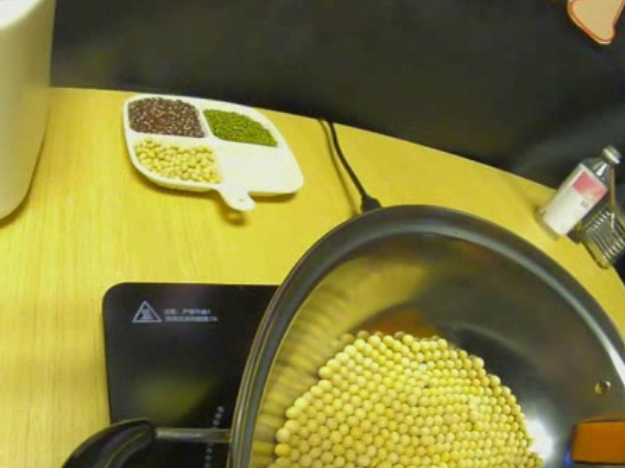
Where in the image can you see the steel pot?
[576, 343]

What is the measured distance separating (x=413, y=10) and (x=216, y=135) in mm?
292

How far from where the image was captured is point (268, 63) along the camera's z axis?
46.0 centimetres

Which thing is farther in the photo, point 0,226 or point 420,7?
point 420,7

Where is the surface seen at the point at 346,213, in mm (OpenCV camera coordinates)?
(32, -21, 414)

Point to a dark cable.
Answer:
(345, 165)

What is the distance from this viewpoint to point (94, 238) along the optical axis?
0.267 m

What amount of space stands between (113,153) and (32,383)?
0.234 meters

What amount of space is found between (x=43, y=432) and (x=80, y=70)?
0.397 metres

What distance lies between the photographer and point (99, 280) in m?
0.244

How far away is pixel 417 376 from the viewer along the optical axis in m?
0.217

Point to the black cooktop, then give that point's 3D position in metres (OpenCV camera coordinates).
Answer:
(179, 350), at (-0.060, 0.061, 0.192)

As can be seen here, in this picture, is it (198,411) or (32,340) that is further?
(32,340)

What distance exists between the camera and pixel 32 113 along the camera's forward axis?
0.791ft

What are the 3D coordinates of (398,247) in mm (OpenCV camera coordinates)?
(37, 5, 189)

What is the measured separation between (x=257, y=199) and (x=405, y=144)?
32.3 cm

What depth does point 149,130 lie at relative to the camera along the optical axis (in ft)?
1.196

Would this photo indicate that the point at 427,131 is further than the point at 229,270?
Yes

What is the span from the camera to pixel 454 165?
652 mm

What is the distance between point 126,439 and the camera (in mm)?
103
